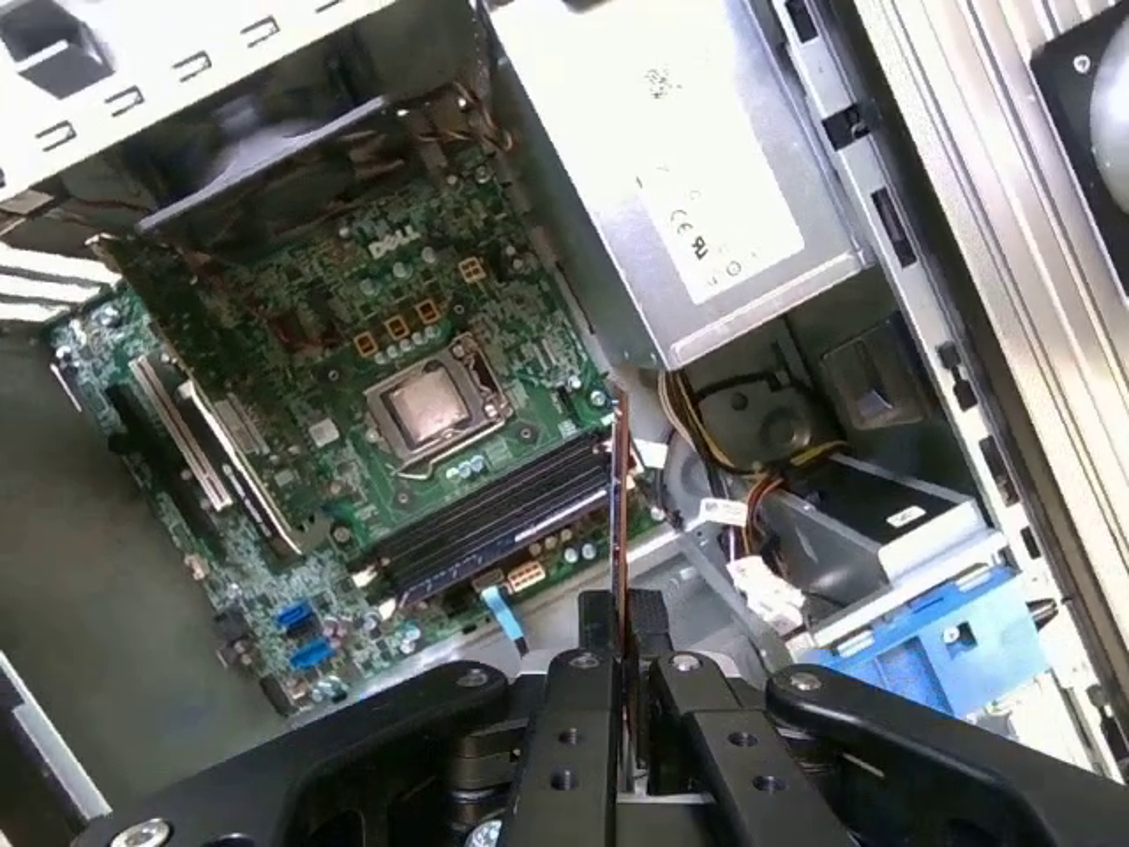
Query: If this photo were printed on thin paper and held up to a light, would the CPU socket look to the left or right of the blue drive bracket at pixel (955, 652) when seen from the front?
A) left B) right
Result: A
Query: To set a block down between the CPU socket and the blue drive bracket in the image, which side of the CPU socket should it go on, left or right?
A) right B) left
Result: A
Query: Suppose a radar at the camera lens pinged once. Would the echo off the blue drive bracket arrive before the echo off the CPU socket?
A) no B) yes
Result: B
